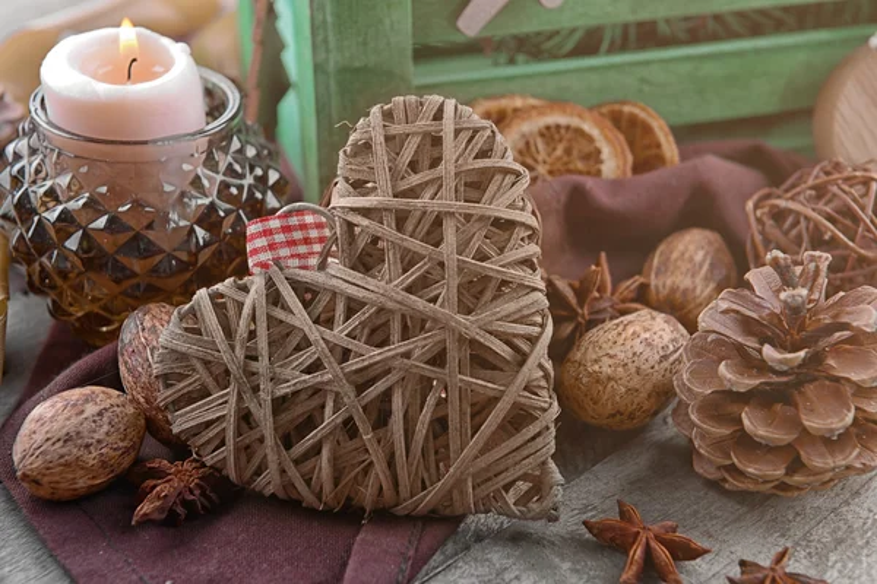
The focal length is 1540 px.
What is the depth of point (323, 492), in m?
0.458
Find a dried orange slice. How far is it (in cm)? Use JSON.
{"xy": [567, 142], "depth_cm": 59.1}
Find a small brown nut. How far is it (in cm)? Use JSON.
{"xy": [141, 367], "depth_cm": 48.0}
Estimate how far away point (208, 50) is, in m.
0.662
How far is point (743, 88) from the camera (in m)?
0.638
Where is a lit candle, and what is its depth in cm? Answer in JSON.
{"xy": [123, 85], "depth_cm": 51.9}
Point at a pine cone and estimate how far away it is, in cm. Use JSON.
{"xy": [782, 383], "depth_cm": 47.1}
